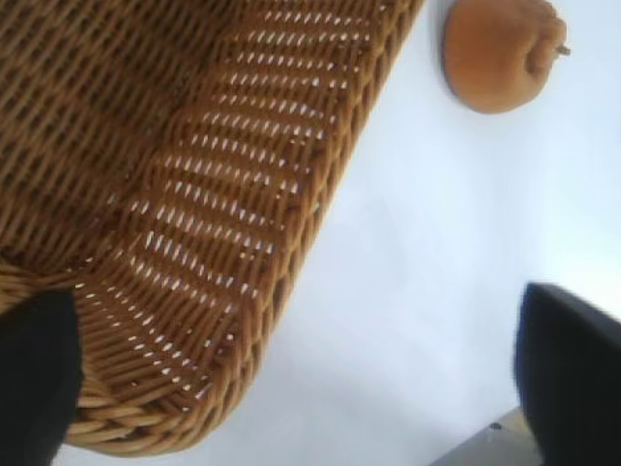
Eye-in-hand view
### In terms of distance to the camera, which is greater: point (397, 412) or point (19, 395)?
point (397, 412)

### Estimate how far from the lens point (521, 212) is. (in centimetres) Leave out the unit.
53.2

### What distance is point (566, 52) from the camera at? (in centimetres) Leave out the unit.
42.9

